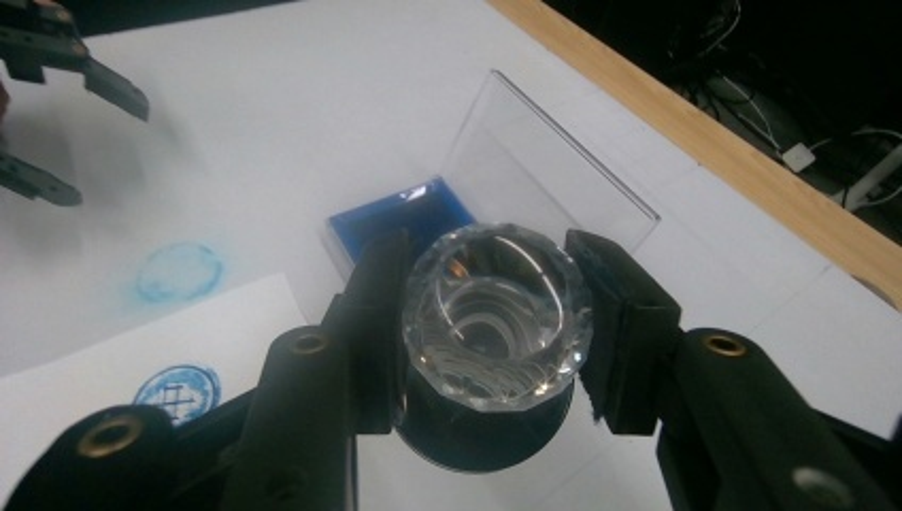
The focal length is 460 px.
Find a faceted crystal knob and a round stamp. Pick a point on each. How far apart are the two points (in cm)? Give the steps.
Faceted crystal knob: pixel (496, 320), depth ~ 8.7 cm
Round stamp: pixel (179, 388), depth ~ 24.0 cm
Offset in the image plane ~ 16.0 cm
Depth offset = 24.0 - 8.7 = 15.3 cm
Total distance = sqrt(offset in the image plane**2 + depth offset**2) = sqrt(16.0**2 + 15.3**2) = 22.1 cm
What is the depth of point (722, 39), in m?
1.622
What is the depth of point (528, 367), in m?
0.083
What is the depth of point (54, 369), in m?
0.240
